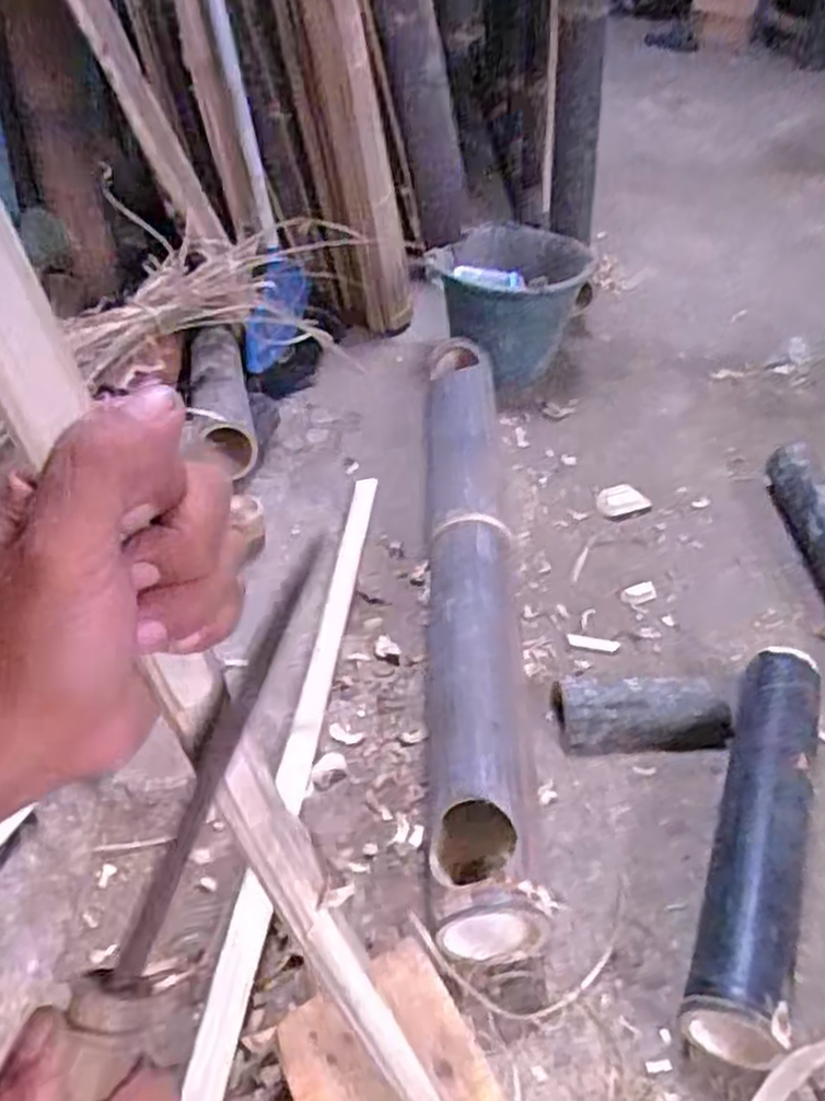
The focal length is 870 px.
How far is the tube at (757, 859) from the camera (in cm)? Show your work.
Opposite edges: (768, 648), (731, 1065)
Physical size ≈ 33.9 cm
Apparent size = √((768 − 731)² + (1065 − 648)²) = 419 px
Distance = focal length × physical size ÷ apparent size = 870 × 33.9 ÷ 419 = 70.4 cm
